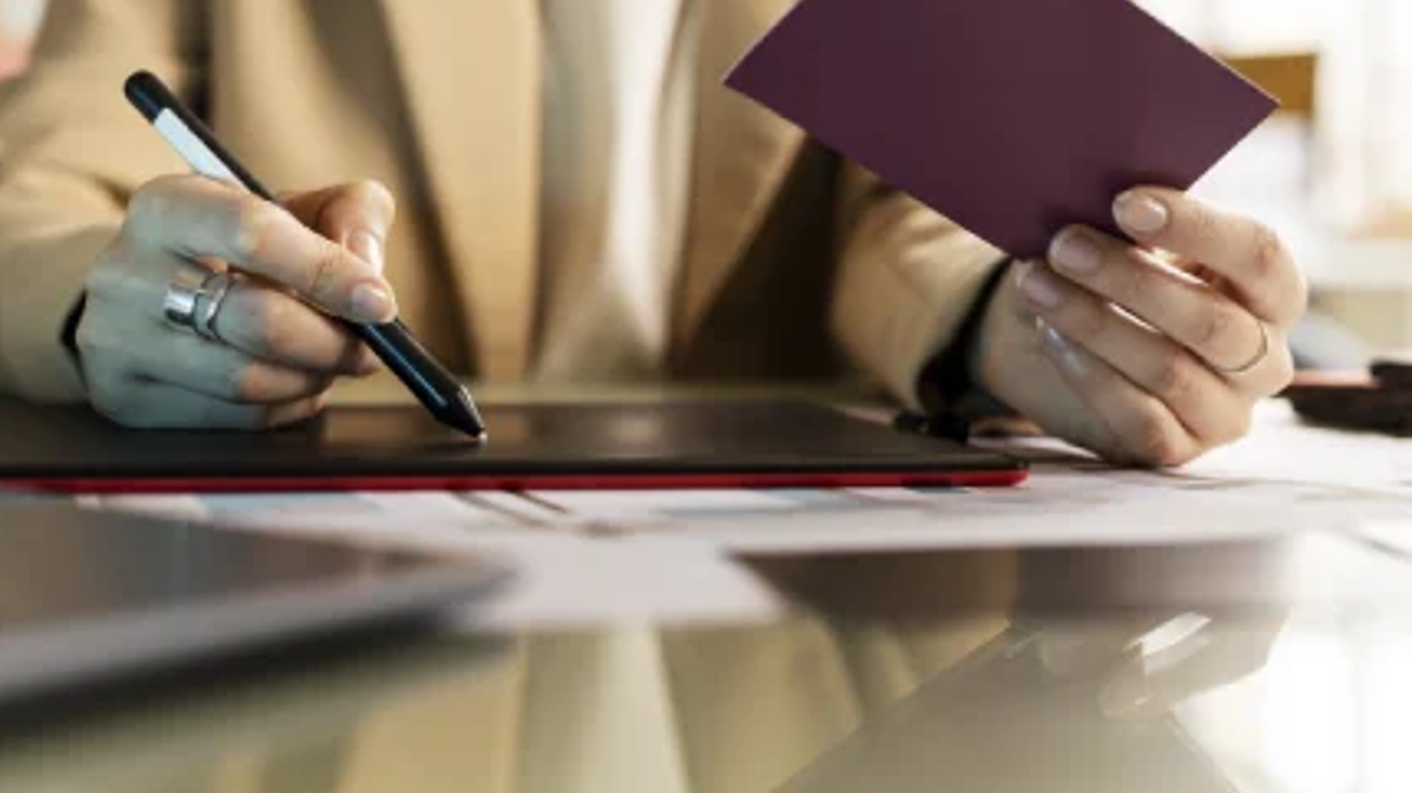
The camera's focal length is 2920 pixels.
range to the tablet at (445, 452): 705 millimetres
the dark purple envelope distance from viewpoint: 727 millimetres
spatial distance the dark purple envelope at (992, 77) to the tablet at (445, 452): 165 millimetres
the black pen camera depth: 761 millimetres
